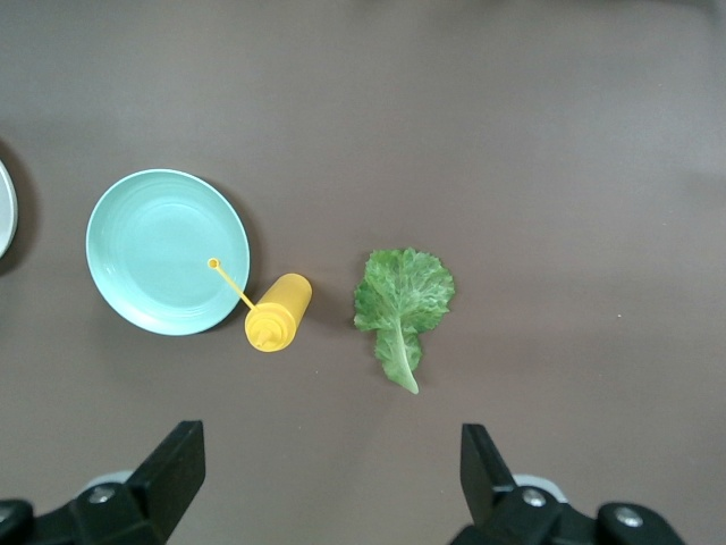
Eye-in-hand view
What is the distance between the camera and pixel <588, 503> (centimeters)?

Approximately 58.3 cm.

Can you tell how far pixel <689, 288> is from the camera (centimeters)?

Approximately 52.1 cm.

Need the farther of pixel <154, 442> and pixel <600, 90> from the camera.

Pixel <154, 442>.

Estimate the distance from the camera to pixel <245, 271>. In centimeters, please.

Approximately 51.7 cm.

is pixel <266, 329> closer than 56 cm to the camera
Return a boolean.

True

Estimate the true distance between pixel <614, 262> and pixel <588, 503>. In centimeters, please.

Approximately 32.8 cm.

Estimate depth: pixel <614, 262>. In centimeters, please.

Approximately 51.8 cm.

